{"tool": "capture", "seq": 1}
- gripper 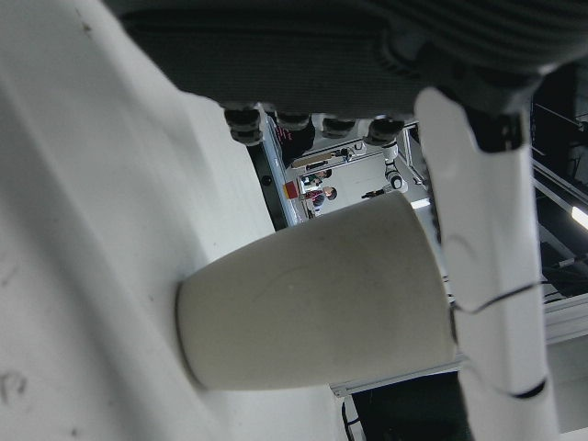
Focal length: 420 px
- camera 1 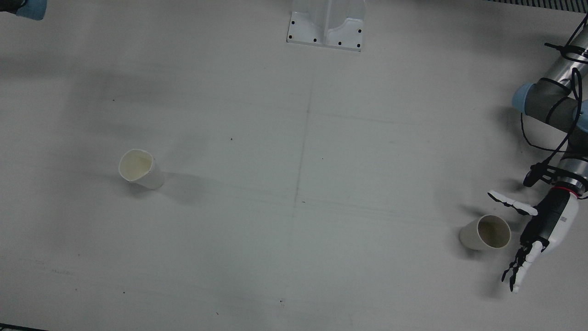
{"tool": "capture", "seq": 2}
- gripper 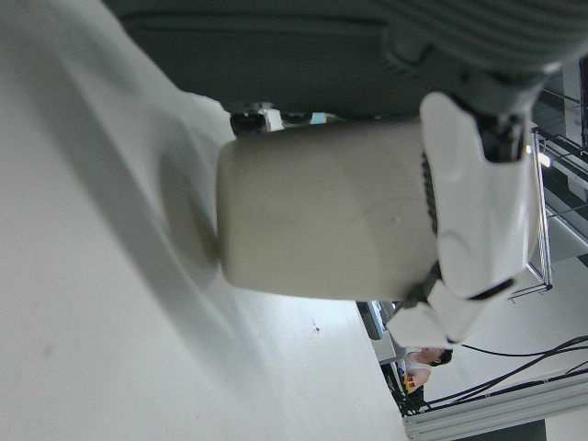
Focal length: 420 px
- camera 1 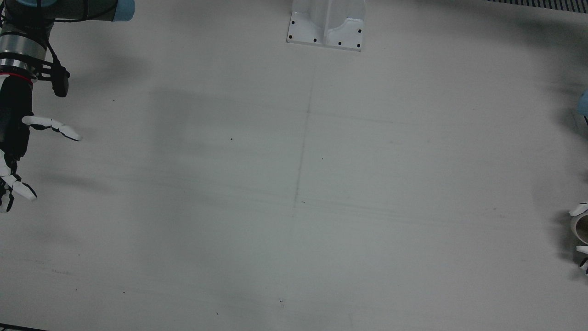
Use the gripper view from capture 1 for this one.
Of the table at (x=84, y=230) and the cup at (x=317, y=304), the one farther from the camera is the cup.
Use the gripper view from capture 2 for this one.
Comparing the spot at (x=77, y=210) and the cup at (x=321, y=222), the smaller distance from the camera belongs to the spot at (x=77, y=210).
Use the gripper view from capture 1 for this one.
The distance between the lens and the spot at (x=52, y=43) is 5.6 inches.
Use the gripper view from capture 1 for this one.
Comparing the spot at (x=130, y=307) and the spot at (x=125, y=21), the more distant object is the spot at (x=130, y=307).
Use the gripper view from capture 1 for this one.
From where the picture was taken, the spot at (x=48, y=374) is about 3.9 inches away.
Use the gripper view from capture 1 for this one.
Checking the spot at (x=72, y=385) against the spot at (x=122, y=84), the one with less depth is the spot at (x=72, y=385).
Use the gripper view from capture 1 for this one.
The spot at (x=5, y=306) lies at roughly 3.7 inches from the camera.
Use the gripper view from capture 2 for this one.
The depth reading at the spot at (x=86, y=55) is 5.0 inches.
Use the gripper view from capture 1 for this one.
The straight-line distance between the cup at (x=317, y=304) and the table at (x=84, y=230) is 3.3 inches.
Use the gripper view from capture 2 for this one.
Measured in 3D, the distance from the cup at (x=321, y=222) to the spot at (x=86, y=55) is 3.4 inches.
